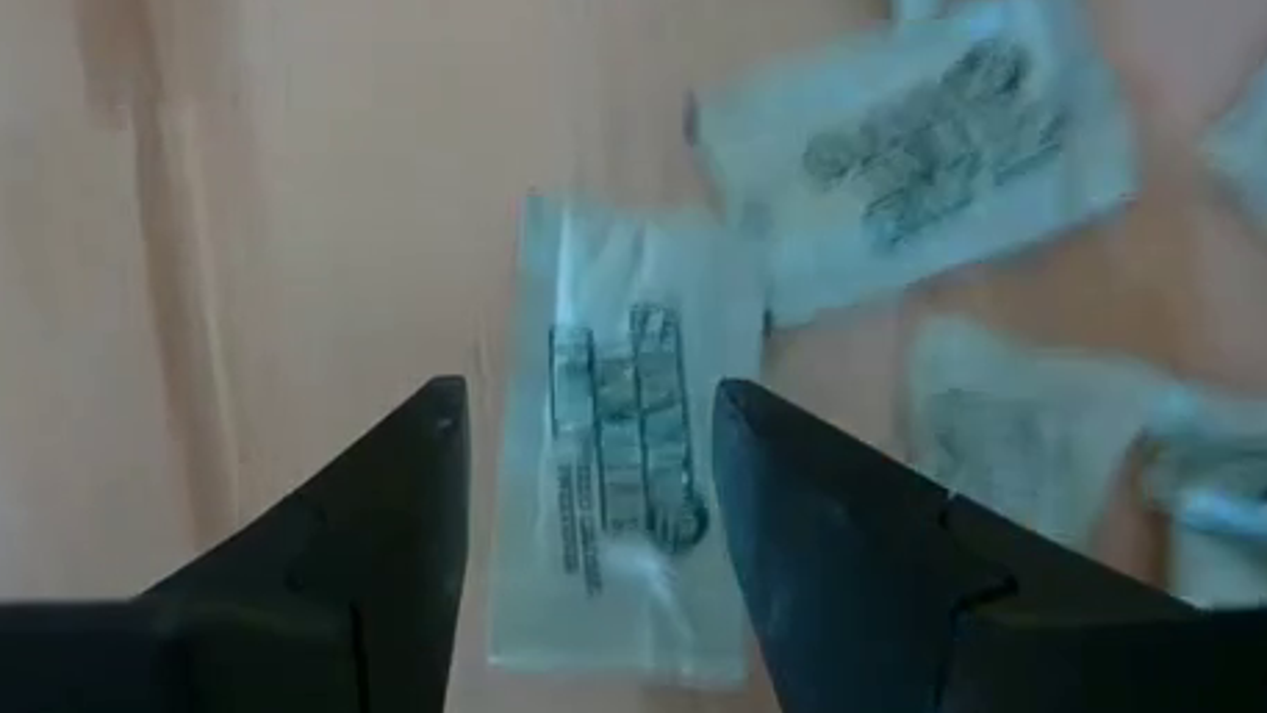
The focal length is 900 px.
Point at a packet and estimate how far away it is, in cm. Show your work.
Pixel: (619, 600)
Edges: (615, 672), (647, 218)
Span in the image = √((647 − 615)² + (672 − 218)²) = 455 px
True span ≈ 6.1 cm
Distance from the camera = focal length × true span / span in the image = 900 × 6.1 / 455 = 12.1 cm
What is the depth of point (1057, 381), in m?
0.122
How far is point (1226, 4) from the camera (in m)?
0.128
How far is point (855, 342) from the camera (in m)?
0.123
